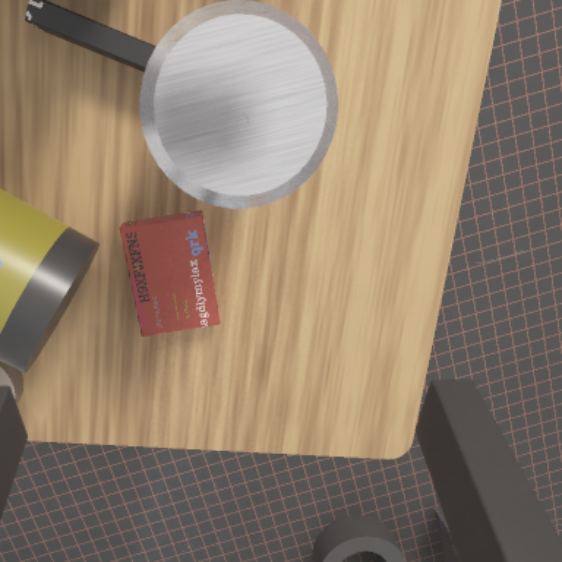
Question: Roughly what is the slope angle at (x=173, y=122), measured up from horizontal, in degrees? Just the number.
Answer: 0

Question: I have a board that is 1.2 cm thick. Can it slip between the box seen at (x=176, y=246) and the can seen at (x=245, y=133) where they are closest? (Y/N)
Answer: Y

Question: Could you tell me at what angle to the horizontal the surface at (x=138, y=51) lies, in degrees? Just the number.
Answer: 0

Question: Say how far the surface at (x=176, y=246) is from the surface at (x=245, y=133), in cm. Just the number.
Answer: 13.0

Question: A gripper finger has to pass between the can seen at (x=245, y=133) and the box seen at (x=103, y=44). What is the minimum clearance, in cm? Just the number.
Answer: 0.7

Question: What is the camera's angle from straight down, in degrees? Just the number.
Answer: 17

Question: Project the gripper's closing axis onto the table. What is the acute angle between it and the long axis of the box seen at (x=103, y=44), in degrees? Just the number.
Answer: 21

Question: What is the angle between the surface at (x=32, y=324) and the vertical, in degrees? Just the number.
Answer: 89

